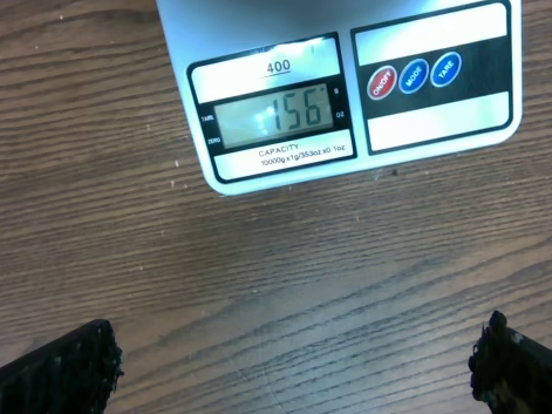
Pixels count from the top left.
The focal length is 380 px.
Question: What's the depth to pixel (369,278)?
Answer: 20.6 cm

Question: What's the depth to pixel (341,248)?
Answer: 20.3 cm

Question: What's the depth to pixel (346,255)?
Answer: 20.4 cm

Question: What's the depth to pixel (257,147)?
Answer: 18.0 cm

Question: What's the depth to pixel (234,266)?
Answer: 21.1 cm

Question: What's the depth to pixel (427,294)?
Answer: 20.5 cm

